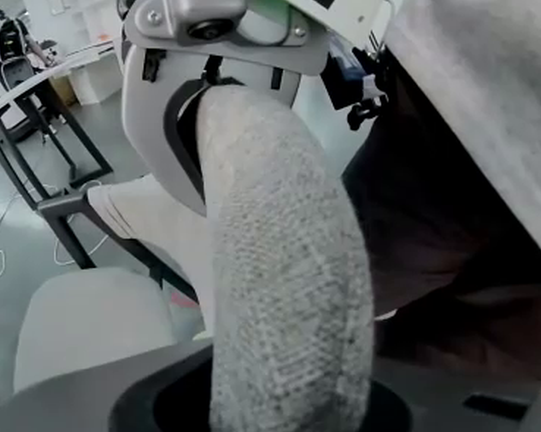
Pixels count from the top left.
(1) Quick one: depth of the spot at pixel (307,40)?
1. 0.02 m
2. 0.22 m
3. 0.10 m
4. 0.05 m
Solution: 3
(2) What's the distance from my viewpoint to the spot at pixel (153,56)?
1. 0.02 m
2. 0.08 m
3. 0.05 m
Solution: 2
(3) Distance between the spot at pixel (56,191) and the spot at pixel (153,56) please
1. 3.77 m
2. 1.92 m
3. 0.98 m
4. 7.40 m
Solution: 2
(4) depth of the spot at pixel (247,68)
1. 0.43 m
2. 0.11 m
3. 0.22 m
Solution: 2
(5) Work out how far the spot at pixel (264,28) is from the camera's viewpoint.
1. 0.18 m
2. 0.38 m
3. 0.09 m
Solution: 3
